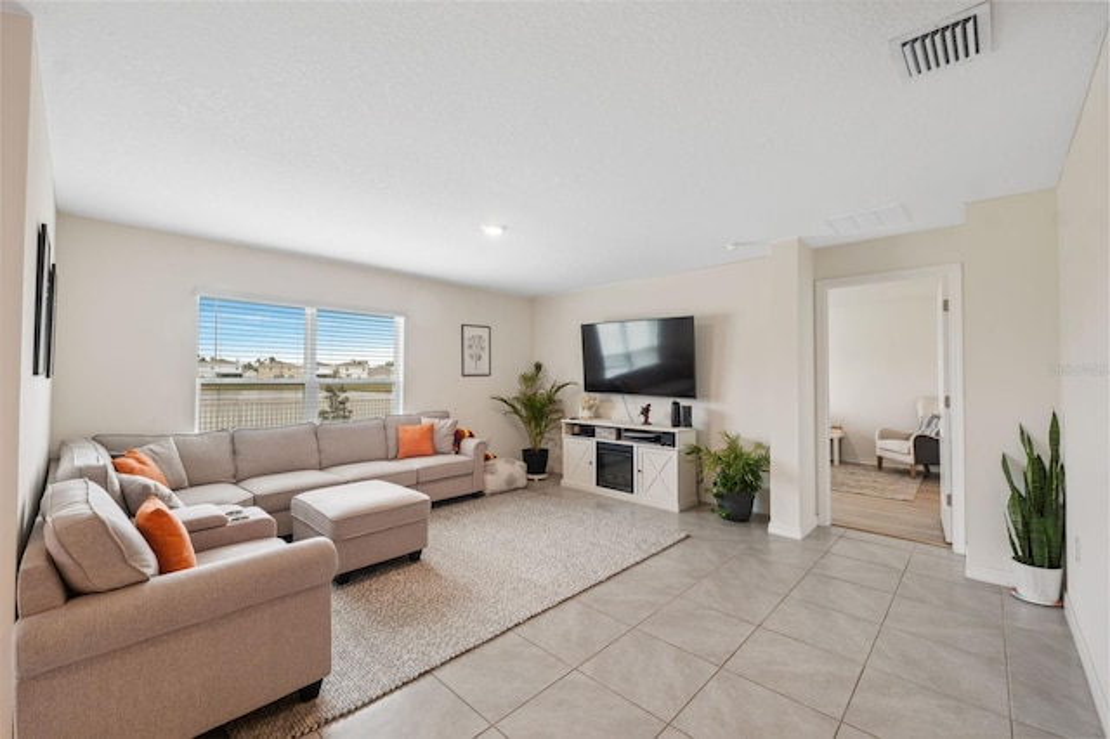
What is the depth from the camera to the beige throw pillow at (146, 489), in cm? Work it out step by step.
Opposite edges: (122, 499), (180, 499)
Actual span parallel to the image plane: about 30.5 cm
Span in the image = 180 - 122 = 58 px
Focal length: about 460 px
Distance = focal length * actual span / span in the image = 460 * 30.5 / 58 = 241.9 cm
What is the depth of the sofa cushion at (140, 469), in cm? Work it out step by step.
Opposite edges: (111, 461), (166, 477)
Actual span parallel to the image plane: about 37.1 cm
Span in the image = sqrt((166 - 111)^2 + (477 - 461)^2) = 57 px
Distance = focal length * actual span / span in the image = 460 * 37.1 / 57 = 299.4 cm
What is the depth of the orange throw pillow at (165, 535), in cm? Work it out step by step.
Opposite edges: (147, 497), (184, 570)
Actual span parallel to the image plane: about 33.0 cm
Span in the image = sqrt((184 - 147)^2 + (570 - 497)^2) = 82 px
Distance = focal length * actual span / span in the image = 460 * 33.0 / 82 = 185.1 cm
